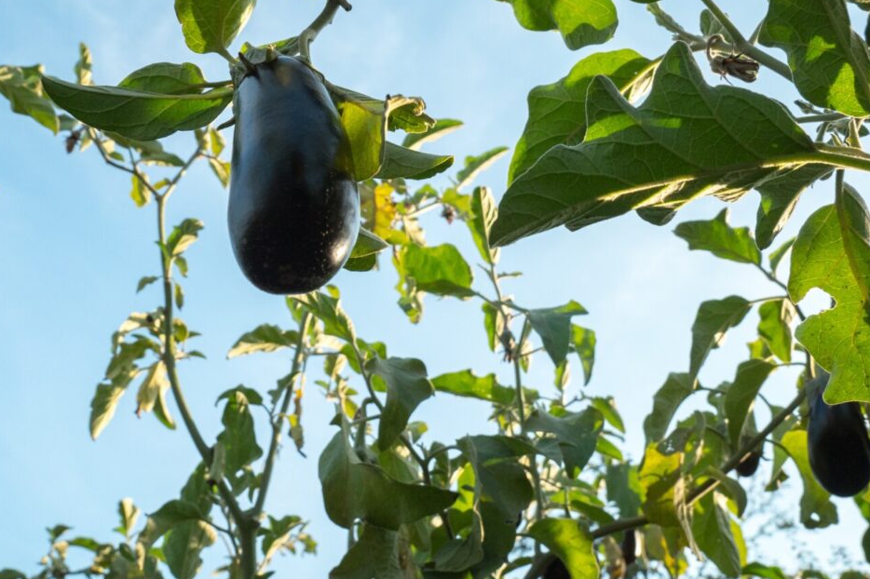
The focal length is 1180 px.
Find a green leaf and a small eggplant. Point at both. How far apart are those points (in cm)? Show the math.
Green leaf: at (654, 154), depth ~ 68.4 cm
Small eggplant: at (291, 180), depth ~ 69.2 cm
Gap in the image plane ~ 21.2 cm
Depth gap = 69.2 - 68.4 = 0.8 cm
Distance = sqrt(gap in the image plane**2 + depth gap**2) = sqrt(21.2**2 + 0.8**2) = 21.2 cm
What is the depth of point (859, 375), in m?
0.867
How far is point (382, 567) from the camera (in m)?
1.109
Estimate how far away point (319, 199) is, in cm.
70.0
